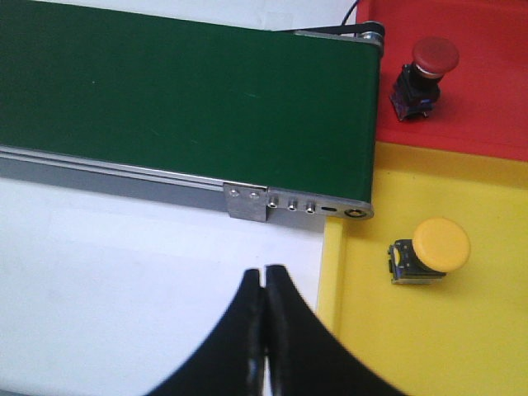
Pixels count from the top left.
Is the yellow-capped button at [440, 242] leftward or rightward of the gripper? For the yellow-capped button at [440, 242], it's right.
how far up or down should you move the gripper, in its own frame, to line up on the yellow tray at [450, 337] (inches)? Go 6.0 inches down.
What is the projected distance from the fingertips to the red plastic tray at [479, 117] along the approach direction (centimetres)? 30.9 centimetres ahead.
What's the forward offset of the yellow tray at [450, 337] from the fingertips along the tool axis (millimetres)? About 165 millimetres, forward only.
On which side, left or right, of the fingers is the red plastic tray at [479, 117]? My answer: right.
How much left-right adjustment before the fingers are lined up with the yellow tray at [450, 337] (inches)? That's 5.7 inches right.
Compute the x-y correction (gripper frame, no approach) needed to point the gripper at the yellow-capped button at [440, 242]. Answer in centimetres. Shift 11.6 centimetres right and 6.0 centimetres down.
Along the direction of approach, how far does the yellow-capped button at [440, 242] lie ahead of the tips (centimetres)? 14.7 centimetres from the fingertips.
